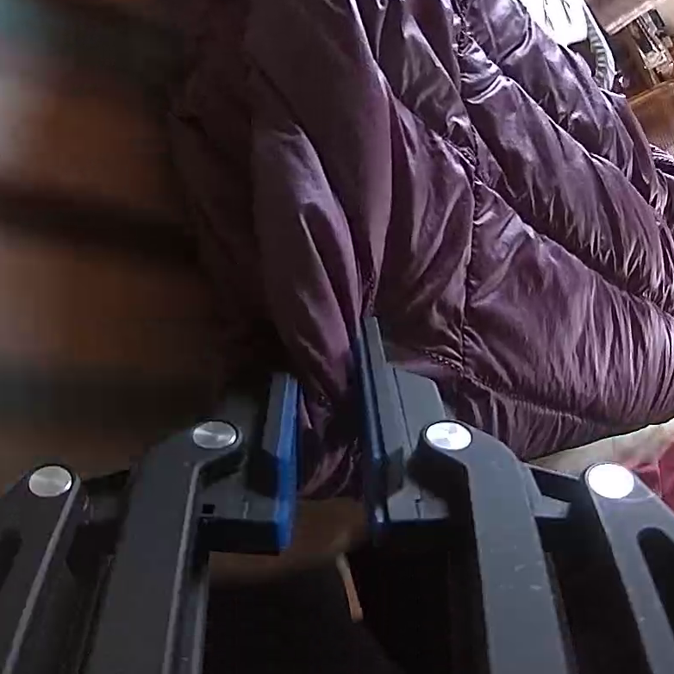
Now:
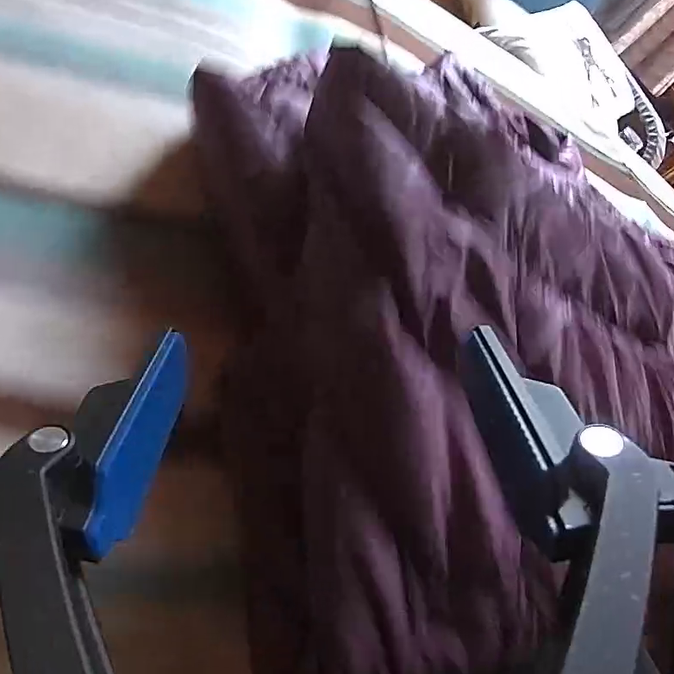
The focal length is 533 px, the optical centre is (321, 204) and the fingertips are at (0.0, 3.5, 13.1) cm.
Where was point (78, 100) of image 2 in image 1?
out of view
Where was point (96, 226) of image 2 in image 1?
[31, 2]
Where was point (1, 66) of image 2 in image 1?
out of view
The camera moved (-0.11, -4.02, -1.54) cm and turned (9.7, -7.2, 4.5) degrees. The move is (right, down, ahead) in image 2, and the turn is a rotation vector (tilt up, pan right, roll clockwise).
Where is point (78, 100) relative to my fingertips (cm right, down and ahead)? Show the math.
Match in image 1: out of view, so can't triangulate
Estimated depth: about 21.5 cm
Right of the camera: about -10.8 cm
Down from the camera: about -4.6 cm
From the fingertips = (right, down, depth) - fingertips = (-10.8, -4.6, 21.5) - (0.0, 3.5, 13.1) = (-10.8, -8.1, 8.4) cm
Would the fingertips close on that exact spot? no
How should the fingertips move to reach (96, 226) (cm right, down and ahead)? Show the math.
Match in image 1: (31, 2)
Lens distortion: too large to triangulate
Estimated depth: about 18.7 cm
Right of the camera: about -8.5 cm
Down from the camera: about 0.8 cm
From the fingertips = (right, down, depth) - fingertips = (-8.5, 0.8, 18.7) - (0.0, 3.5, 13.1) = (-8.5, -2.7, 5.6) cm
Would the fingertips close on that exact spot? no
